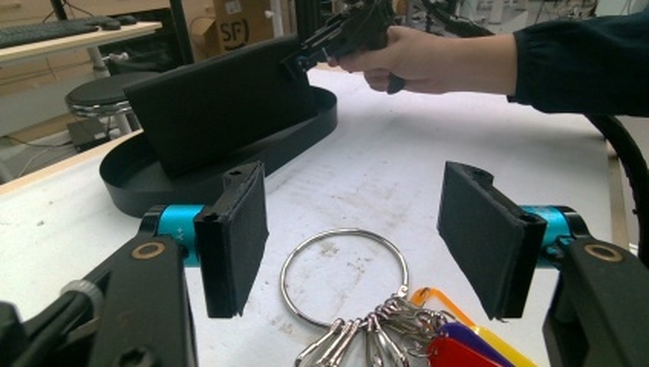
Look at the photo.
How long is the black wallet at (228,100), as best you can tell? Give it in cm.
Looks like 18.5 cm.

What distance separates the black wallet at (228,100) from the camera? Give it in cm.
About 35.8 cm.

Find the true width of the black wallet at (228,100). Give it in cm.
9.7 cm or so.

